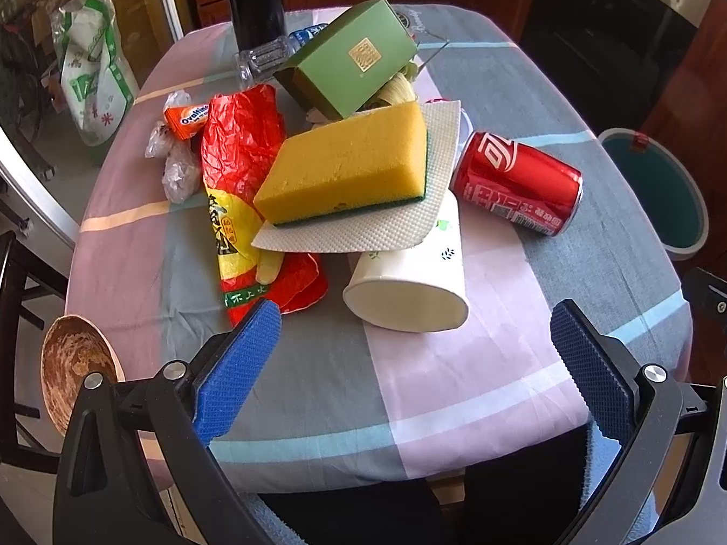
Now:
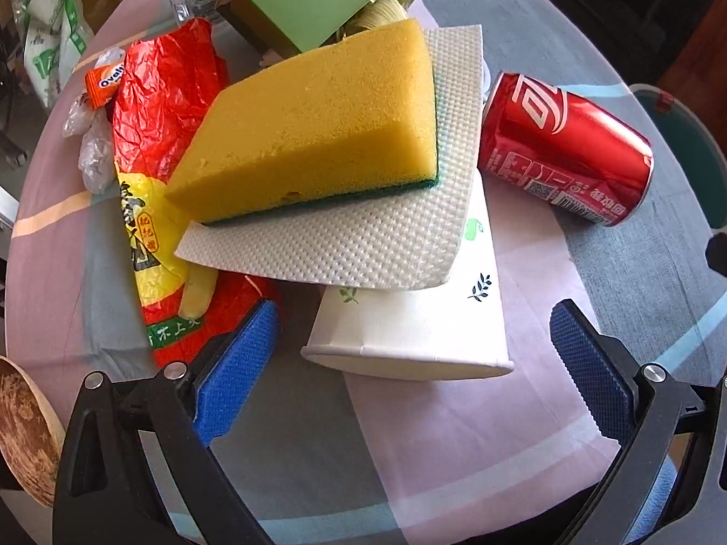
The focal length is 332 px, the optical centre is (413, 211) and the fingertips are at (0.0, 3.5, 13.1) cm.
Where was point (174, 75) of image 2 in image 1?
[246, 123]
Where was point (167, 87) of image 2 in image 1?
[241, 131]
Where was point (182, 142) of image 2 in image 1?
[253, 171]
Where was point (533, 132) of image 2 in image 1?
[492, 171]
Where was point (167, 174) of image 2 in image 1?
[242, 193]
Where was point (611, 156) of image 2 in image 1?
[547, 185]
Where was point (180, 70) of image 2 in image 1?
[251, 120]
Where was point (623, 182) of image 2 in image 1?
[557, 202]
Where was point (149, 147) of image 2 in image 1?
[228, 173]
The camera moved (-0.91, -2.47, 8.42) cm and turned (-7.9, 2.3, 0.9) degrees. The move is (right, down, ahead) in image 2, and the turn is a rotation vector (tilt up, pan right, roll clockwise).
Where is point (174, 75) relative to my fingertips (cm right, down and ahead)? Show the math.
Match in image 1: (246, 123)
Lens distortion: too large to triangulate
Depth ≈ 15.1 cm
Right of the camera ≈ -14.6 cm
Down from the camera ≈ -8.3 cm
From the fingertips = (right, down, depth) − fingertips = (-14.6, -8.3, 15.1) − (0.0, 3.5, 13.1) = (-14.6, -11.8, 2.0) cm
Between the fingers? no
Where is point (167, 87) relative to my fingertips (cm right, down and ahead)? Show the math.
Match in image 1: (241, 131)
Lens distortion: too large to triangulate
Depth ≈ 15.0 cm
Right of the camera ≈ -14.9 cm
Down from the camera ≈ -7.5 cm
From the fingertips = (right, down, depth) − fingertips = (-14.9, -7.5, 15.0) − (0.0, 3.5, 13.1) = (-14.9, -11.0, 1.9) cm
Between the fingers? no
